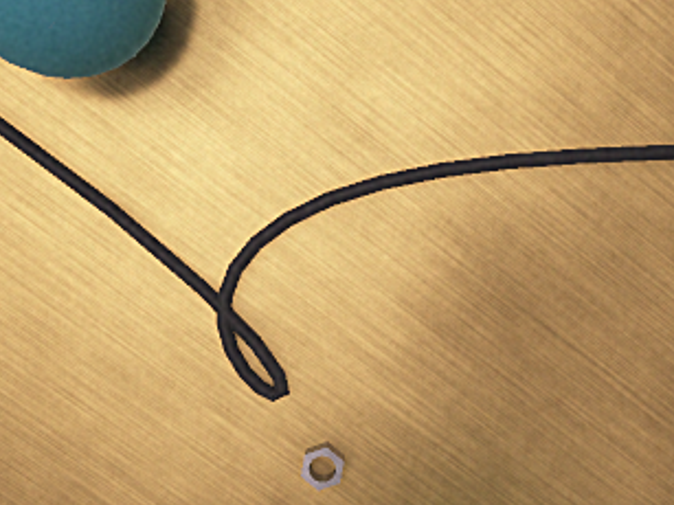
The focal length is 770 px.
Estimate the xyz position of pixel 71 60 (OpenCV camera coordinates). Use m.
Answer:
(-0.068, -0.049, 0.209)

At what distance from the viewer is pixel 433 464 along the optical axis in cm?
24.9

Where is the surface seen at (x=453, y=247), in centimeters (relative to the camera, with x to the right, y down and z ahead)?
(3.8, -0.2, 24.5)

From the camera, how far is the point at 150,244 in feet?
0.804

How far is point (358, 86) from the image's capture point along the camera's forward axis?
0.244 meters

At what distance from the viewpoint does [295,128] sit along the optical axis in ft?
0.806

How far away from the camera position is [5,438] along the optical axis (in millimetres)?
256

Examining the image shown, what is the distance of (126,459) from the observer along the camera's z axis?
10.00 inches

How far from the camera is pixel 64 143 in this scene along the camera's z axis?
250 millimetres

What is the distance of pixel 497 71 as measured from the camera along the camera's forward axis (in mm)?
241
